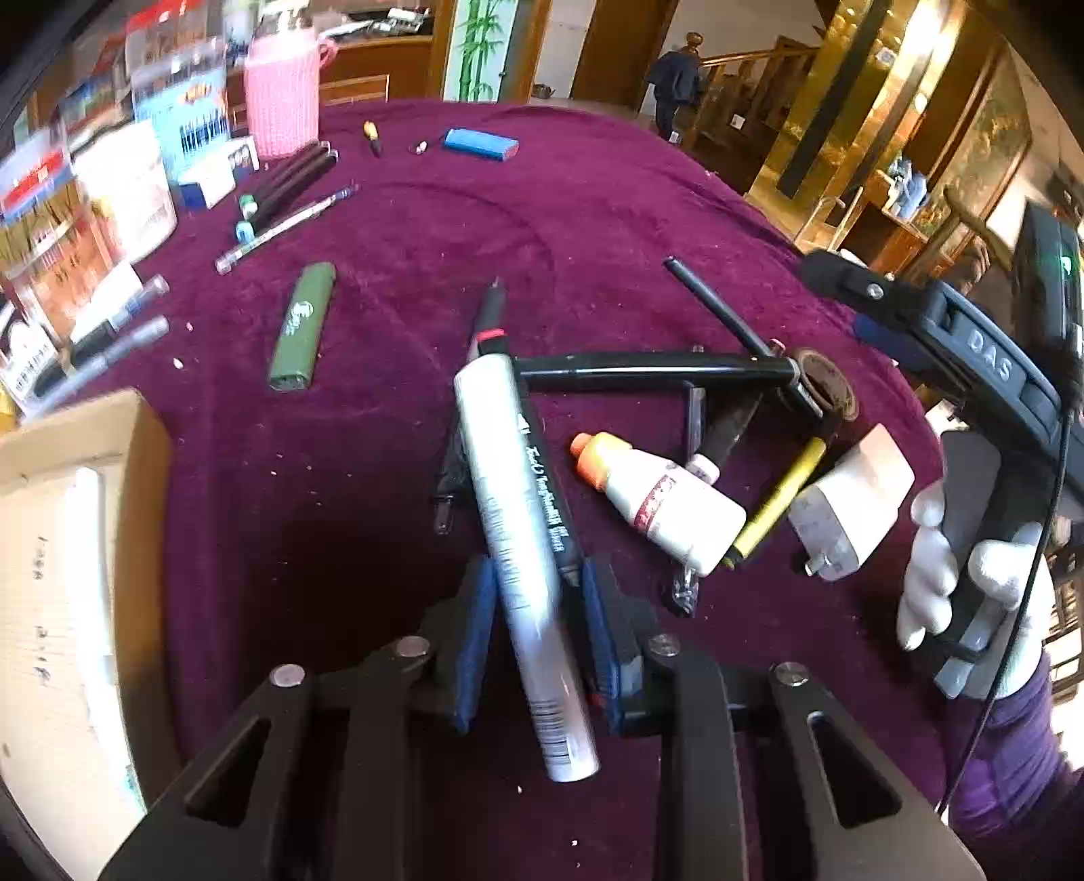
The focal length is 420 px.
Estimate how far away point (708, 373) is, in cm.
17.5
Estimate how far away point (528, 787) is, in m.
0.102
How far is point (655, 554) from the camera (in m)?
0.153
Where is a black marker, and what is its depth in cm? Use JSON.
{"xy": [553, 495], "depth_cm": 11.8}
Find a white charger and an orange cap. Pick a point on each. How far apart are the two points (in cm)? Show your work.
White charger: at (854, 502), depth ≈ 15.3 cm
Orange cap: at (604, 459), depth ≈ 14.7 cm
Difference across the image ≈ 12.6 cm
Depth difference = 15.3 - 14.7 = 0.6 cm
Total distance = √(difference across the image² + depth difference²) = √(12.6² + 0.6²) = 12.6 cm
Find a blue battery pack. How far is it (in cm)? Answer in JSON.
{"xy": [482, 144], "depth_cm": 30.7}
